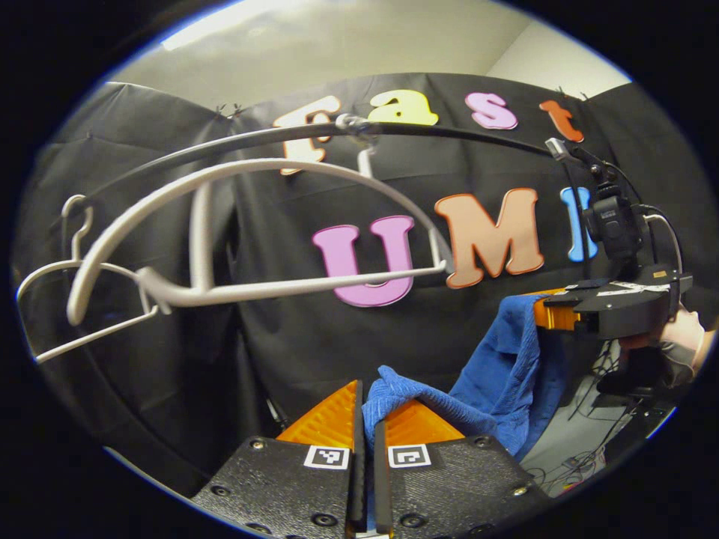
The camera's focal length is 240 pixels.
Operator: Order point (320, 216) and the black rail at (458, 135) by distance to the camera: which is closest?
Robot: Between point (320, 216) and the black rail at (458, 135), the one closer to the camera is the black rail at (458, 135).
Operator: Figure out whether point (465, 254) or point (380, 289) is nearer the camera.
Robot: Of point (380, 289) and point (465, 254), the shallower in depth is point (465, 254).
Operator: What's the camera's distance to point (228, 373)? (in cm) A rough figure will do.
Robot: The camera is separated from point (228, 373) by 71 cm.
